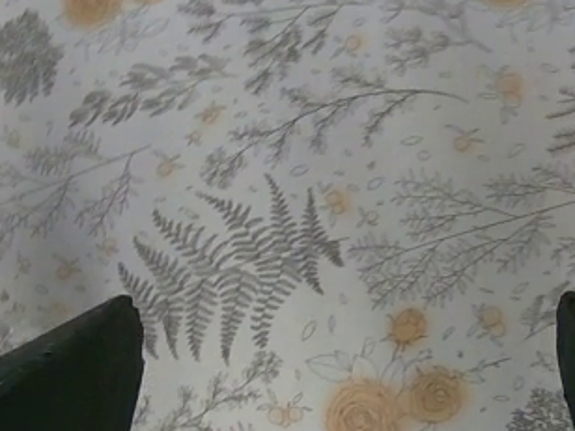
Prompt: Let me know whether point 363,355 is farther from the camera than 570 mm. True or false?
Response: False.

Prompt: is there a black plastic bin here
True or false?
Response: False.

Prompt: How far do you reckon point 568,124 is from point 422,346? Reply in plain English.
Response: In the real scene, point 568,124 and point 422,346 are separated by 146 mm, point to point.

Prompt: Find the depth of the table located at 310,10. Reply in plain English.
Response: Looking through the camera, the table located at 310,10 is about 443 mm away.

